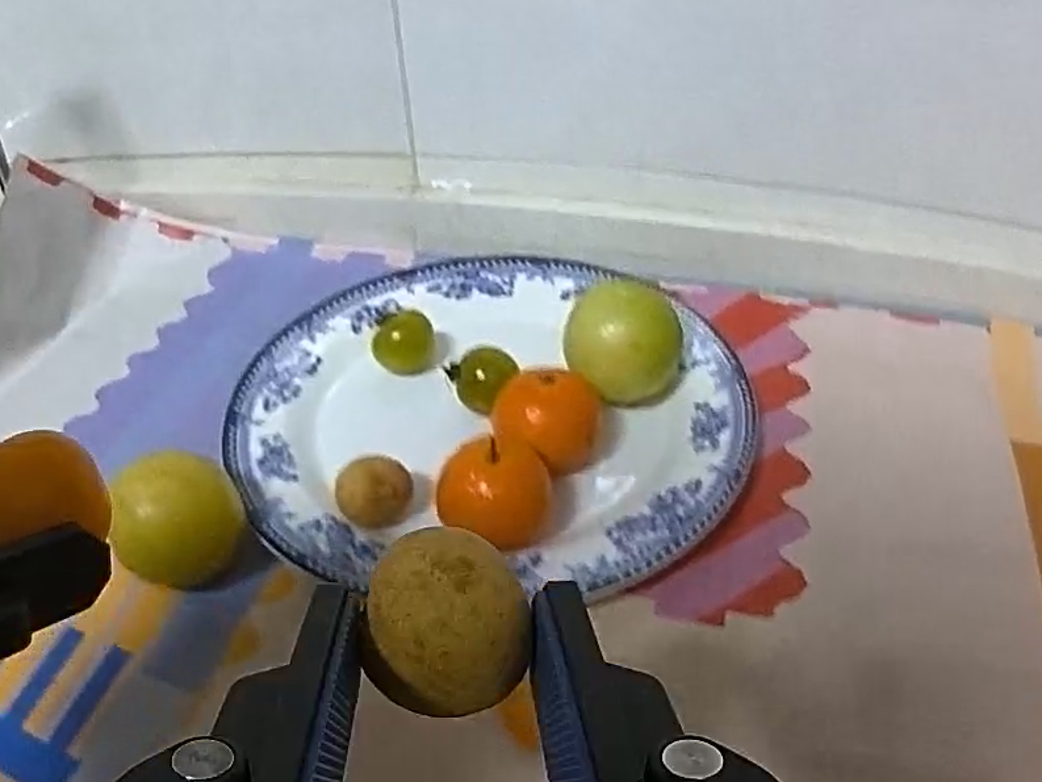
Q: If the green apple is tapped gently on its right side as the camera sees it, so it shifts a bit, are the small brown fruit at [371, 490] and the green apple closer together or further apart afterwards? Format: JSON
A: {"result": "closer together"}
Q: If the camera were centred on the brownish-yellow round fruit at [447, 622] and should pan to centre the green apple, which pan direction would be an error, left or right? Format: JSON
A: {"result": "left"}
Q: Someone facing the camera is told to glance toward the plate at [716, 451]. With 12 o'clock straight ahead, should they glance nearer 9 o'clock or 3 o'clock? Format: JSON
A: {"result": "9 o'clock"}
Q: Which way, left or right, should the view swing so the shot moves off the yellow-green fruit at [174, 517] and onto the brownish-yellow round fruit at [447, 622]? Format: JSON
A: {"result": "right"}
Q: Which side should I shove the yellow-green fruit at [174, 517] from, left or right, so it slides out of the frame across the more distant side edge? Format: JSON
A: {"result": "left"}
